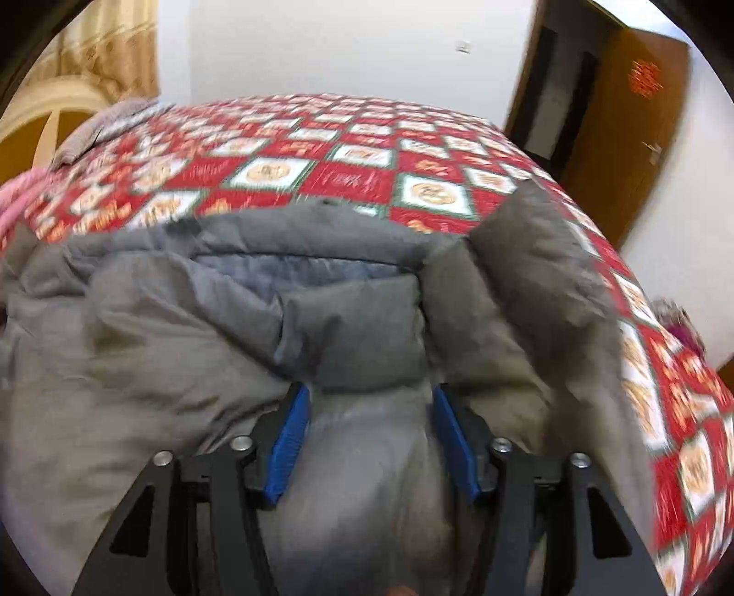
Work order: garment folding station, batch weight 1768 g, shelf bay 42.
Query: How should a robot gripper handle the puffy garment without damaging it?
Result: Pinch a fold of the fabric gently and lift slowly so it doesn't snag or tear.
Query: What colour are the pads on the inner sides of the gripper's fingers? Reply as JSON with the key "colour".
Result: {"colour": "blue"}
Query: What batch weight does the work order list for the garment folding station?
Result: The work order lists a batch weight of 1768 g.
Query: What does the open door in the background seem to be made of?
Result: Brown wood
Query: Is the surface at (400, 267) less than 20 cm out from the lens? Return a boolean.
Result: True
